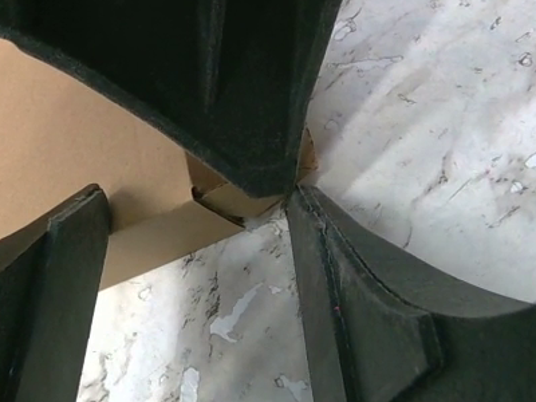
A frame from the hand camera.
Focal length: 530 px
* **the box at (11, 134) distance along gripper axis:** 4.0 centimeters
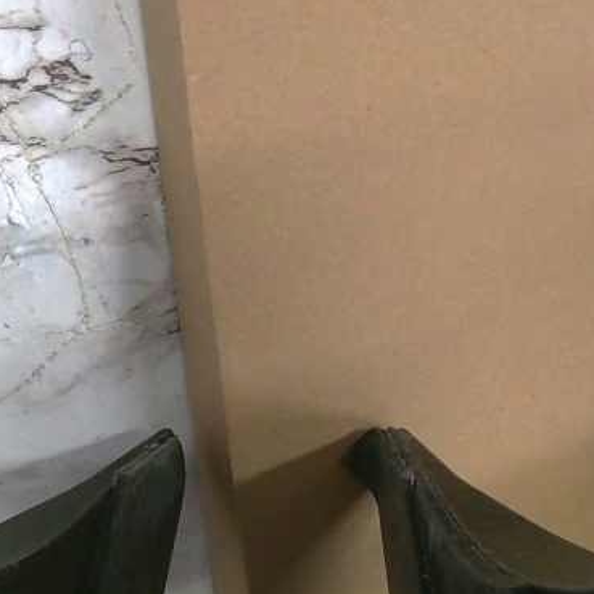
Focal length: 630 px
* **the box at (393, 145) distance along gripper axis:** 4.9 centimeters
